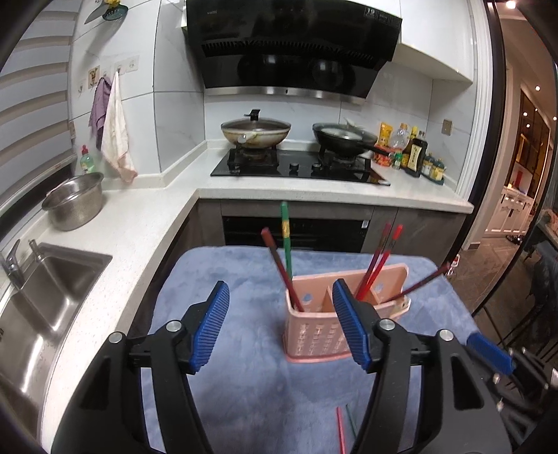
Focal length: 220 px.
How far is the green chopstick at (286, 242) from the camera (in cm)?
27.0
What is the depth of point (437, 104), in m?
0.952
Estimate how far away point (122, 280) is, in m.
0.345
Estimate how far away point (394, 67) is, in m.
0.915
